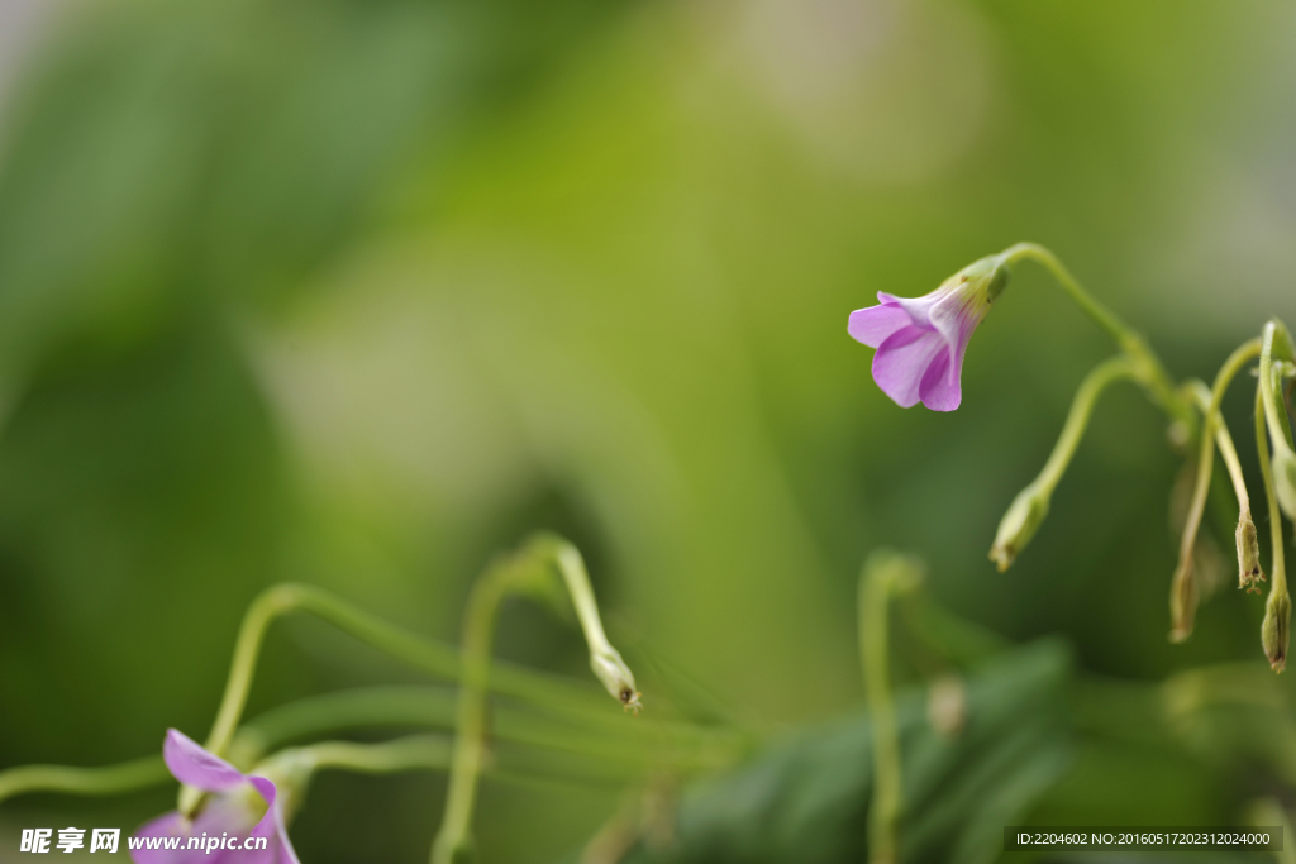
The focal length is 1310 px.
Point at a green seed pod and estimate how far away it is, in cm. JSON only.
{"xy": [1019, 526], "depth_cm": 11.5}
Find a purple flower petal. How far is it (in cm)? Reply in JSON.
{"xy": [906, 363], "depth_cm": 11.1}
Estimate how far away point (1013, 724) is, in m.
0.16
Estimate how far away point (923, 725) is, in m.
0.16
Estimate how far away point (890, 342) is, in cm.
11.0
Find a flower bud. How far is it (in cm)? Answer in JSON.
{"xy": [1248, 554], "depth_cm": 10.1}
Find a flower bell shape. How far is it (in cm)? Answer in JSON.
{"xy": [928, 334], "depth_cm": 11.1}
